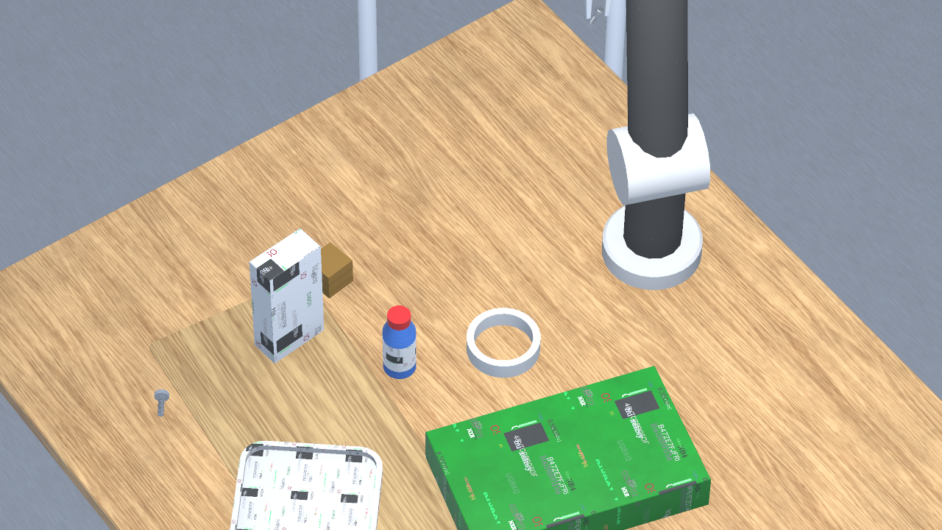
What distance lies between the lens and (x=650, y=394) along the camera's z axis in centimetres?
459.8

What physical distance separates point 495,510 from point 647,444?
0.701 ft

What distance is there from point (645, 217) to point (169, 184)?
0.652 meters

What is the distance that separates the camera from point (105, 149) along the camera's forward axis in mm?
5768

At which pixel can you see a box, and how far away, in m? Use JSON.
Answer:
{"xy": [287, 295], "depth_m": 4.612}

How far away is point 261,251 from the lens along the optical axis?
15.792ft

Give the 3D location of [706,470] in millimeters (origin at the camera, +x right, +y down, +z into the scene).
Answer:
(290, 253, 4526)

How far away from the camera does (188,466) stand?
15.073 ft

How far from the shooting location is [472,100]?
16.347ft

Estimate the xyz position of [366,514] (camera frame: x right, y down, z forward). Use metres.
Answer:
(-0.130, 0.309, 4.543)

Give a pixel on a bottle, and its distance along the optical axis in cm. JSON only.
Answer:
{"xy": [399, 344], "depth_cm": 462.6}

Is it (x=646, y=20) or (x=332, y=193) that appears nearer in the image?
(x=646, y=20)

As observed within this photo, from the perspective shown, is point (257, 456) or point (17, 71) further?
point (17, 71)

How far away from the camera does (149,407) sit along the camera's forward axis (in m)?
4.652

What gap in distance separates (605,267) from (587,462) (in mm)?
362

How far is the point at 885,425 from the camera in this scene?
4641 mm

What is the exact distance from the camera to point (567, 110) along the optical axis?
4972 mm

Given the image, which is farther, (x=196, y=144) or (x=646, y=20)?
(x=196, y=144)

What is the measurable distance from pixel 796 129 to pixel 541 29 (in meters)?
0.855
